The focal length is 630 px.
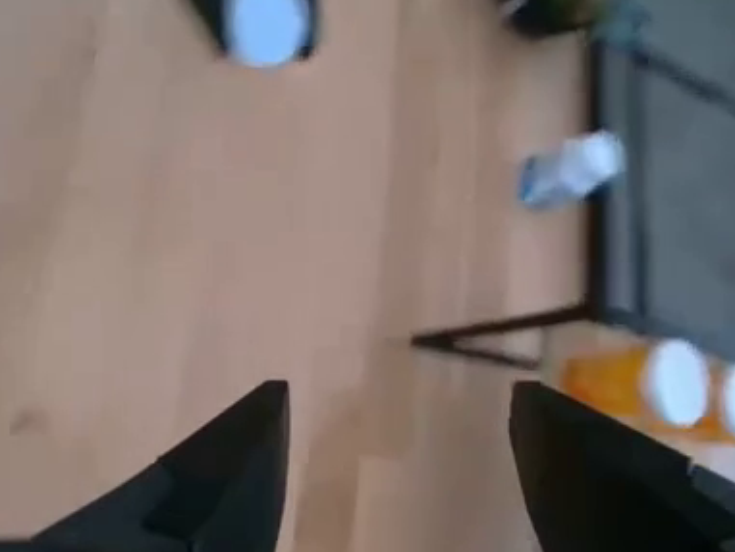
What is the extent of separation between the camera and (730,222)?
244.2cm

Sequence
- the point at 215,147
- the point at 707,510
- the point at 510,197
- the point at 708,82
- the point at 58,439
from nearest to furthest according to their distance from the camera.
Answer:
the point at 707,510 → the point at 58,439 → the point at 215,147 → the point at 510,197 → the point at 708,82

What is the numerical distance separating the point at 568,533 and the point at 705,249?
8.336ft

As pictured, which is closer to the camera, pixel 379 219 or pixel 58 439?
pixel 58 439

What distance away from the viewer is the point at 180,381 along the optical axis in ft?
1.337

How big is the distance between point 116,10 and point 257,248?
192 mm

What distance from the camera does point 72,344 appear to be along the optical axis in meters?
0.377

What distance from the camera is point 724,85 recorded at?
2.615m

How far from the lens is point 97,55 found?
42.1 cm

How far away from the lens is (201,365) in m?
0.416

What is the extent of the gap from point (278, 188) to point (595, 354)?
25.2cm

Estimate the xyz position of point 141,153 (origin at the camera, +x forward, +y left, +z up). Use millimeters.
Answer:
(424, 155, 84)

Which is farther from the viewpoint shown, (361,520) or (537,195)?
(537,195)

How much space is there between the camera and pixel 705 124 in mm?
2489

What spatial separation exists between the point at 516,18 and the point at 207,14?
1.677ft

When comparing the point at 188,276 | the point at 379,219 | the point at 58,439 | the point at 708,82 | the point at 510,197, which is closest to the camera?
the point at 58,439

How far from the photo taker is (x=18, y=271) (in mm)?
369

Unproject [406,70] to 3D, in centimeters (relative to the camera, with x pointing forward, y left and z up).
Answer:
(56.4, -3.4, 18.2)

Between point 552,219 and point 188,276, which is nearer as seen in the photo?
point 188,276

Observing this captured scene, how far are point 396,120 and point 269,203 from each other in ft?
0.492

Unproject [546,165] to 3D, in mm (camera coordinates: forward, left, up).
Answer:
(580, -163, 101)

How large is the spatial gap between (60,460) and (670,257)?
221.8 centimetres

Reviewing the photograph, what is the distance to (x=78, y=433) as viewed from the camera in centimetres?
36.9
